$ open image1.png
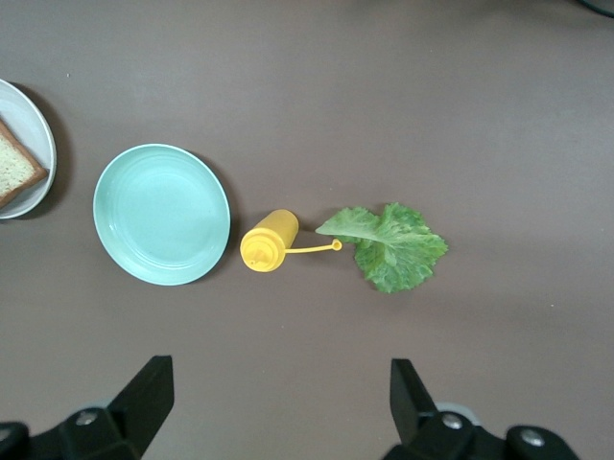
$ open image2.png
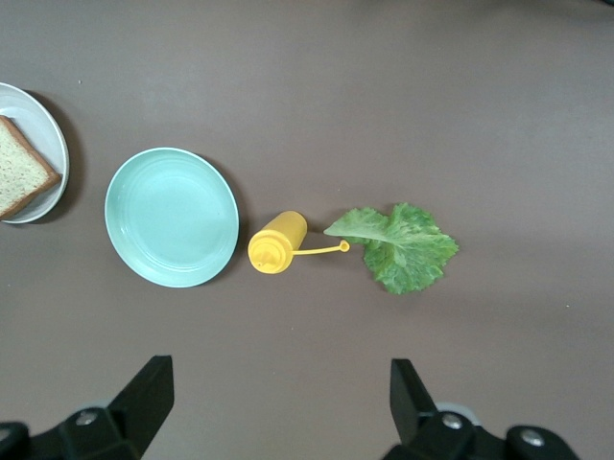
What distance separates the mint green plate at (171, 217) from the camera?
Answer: 0.537 meters
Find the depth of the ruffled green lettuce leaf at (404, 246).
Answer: 0.488 meters
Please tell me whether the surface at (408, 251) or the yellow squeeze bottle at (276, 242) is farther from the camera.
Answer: the surface at (408, 251)
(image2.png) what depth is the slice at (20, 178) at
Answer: 0.530 meters
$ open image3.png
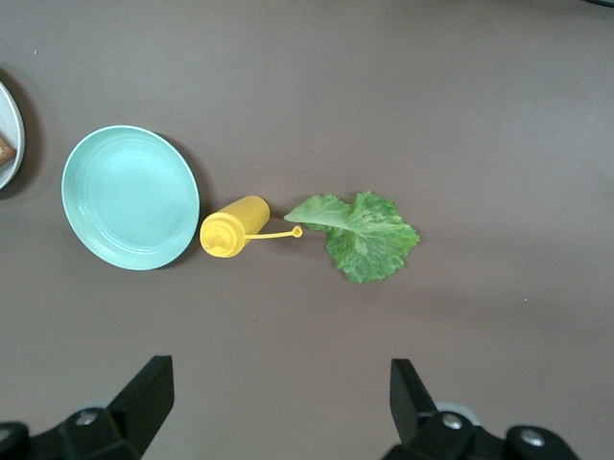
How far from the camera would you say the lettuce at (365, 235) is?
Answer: 0.483 meters
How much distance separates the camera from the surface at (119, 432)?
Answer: 0.108 meters
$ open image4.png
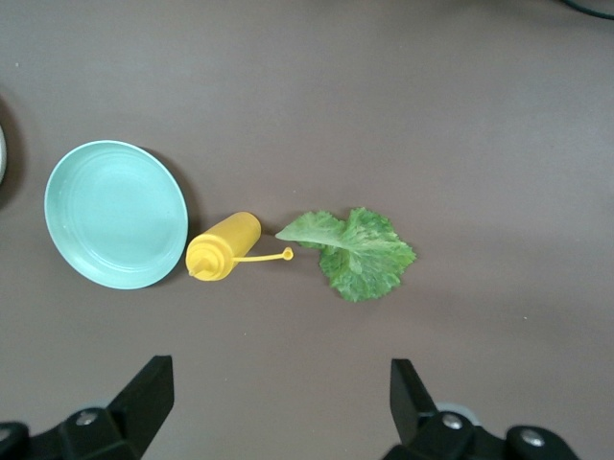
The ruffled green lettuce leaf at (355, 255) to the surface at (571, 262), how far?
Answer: 0.271 meters
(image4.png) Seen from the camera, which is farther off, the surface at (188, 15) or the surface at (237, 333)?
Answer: the surface at (237, 333)
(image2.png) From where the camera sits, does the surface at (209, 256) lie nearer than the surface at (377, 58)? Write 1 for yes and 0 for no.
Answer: 0
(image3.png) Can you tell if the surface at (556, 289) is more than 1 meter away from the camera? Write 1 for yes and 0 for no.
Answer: 0
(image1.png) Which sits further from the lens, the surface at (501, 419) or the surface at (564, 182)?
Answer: the surface at (501, 419)
